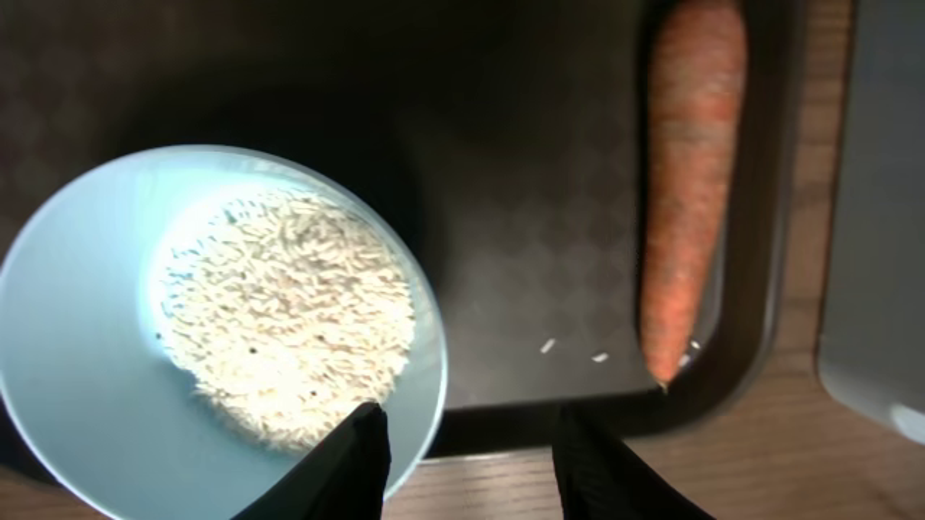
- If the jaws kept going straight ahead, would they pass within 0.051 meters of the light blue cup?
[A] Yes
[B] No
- [B] No
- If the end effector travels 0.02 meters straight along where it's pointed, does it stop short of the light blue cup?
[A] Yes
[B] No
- [A] Yes
